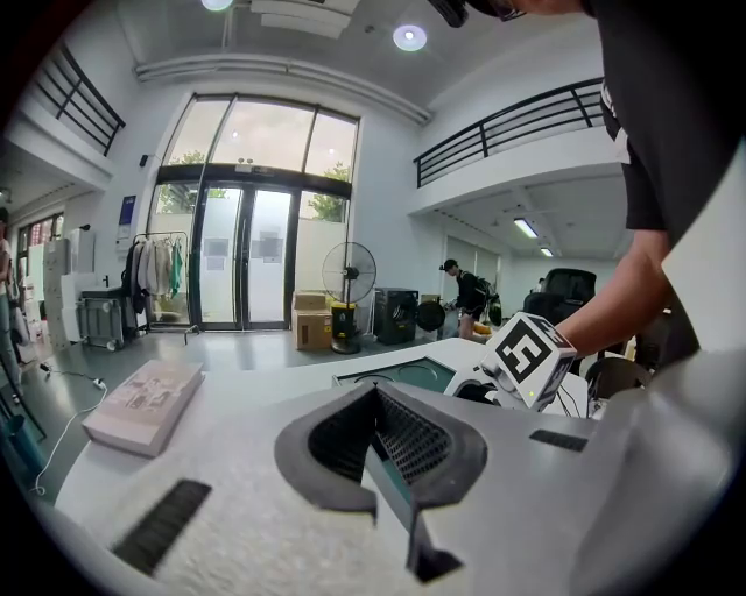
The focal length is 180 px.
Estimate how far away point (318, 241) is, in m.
2.995
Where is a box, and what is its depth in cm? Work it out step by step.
Position in the image: (311, 326)
Edges: (293, 330), (331, 330)
Span in pixels = 331 - 293 = 38 px
Actual span ≈ 52.0 cm
Distance from the camera = focal length * actual span / span in pixels = 180 * 52.0 / 38 = 246.3 cm
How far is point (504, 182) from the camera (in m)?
1.700
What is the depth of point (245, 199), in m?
2.275
